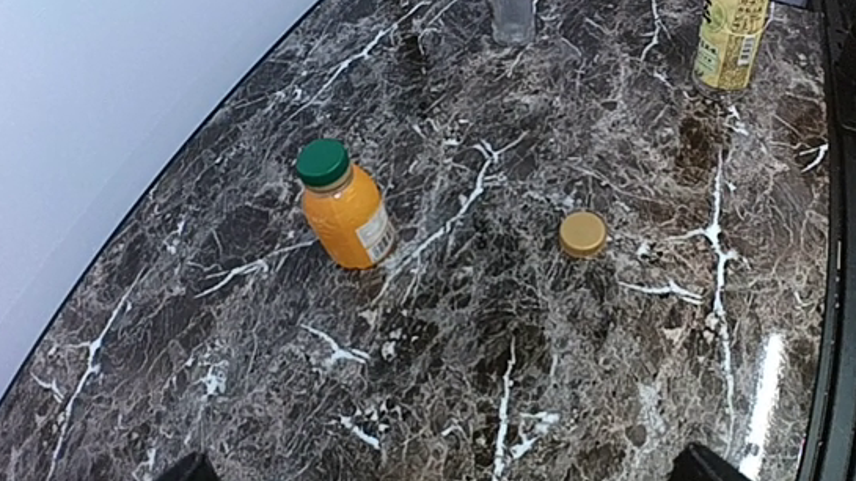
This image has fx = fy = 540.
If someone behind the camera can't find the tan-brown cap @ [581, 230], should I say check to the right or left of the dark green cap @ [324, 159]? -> right
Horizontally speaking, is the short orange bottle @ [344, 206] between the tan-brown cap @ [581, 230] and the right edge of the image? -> no
